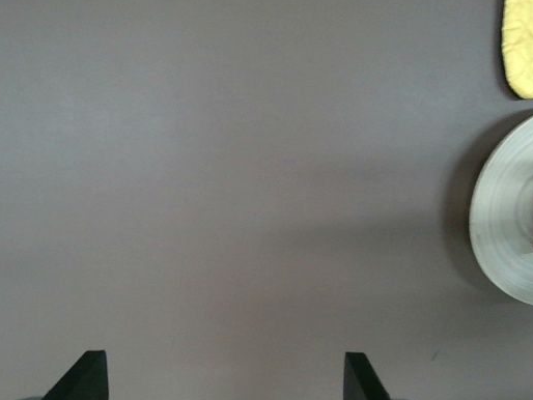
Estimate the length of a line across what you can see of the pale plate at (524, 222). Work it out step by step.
Real size ≈ 27.3 cm
Edge pixels: (524, 122), (524, 302)
Size in the image = 302 - 122 = 180 px
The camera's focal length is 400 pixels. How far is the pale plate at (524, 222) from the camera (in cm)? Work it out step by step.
Distance = focal length * real size / size in the image = 400 * 27.3 / 180 = 60.7 cm
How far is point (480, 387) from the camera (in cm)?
67.4
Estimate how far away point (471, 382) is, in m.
0.672
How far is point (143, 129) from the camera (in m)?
0.565
